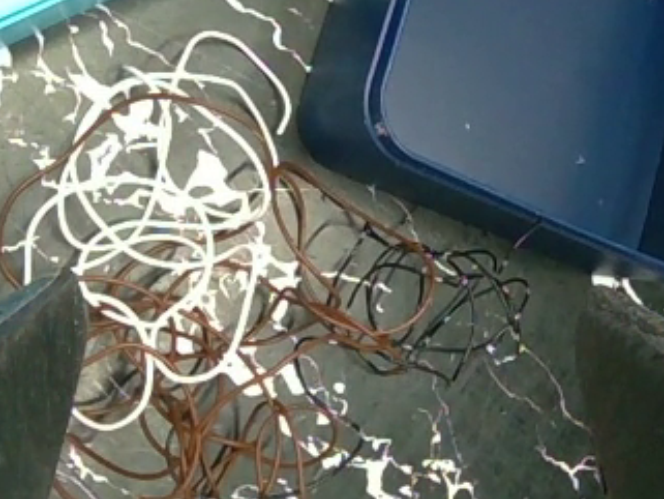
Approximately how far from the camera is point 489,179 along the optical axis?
38.0 centimetres

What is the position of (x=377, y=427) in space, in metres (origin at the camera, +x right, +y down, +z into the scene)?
(0.018, 0.070, 0.363)

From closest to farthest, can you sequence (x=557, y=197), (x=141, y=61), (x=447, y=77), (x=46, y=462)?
(x=46, y=462)
(x=141, y=61)
(x=447, y=77)
(x=557, y=197)

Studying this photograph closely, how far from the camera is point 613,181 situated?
41.1cm

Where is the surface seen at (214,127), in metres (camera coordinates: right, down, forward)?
(-0.043, -0.045, 0.327)

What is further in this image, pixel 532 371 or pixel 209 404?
pixel 532 371

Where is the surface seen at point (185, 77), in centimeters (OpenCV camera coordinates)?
(-5.3, -6.2, 32.0)

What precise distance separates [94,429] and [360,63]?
0.15 meters

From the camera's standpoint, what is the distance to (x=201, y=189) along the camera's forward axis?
32.6 centimetres

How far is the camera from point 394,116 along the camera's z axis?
36.0 centimetres

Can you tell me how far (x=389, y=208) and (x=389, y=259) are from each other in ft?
0.07

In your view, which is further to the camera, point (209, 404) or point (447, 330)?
point (447, 330)

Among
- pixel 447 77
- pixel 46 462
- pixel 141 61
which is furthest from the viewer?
pixel 447 77

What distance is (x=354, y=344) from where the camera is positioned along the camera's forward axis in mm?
353

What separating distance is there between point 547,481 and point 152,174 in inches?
8.76

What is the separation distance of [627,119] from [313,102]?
0.552 feet

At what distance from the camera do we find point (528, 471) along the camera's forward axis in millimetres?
399

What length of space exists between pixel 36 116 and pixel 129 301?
0.231 feet

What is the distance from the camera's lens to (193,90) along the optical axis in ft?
1.06

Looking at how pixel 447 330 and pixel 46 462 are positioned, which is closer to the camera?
pixel 46 462

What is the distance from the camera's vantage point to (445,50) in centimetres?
36.9

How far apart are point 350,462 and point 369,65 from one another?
0.516ft

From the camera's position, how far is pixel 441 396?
377mm
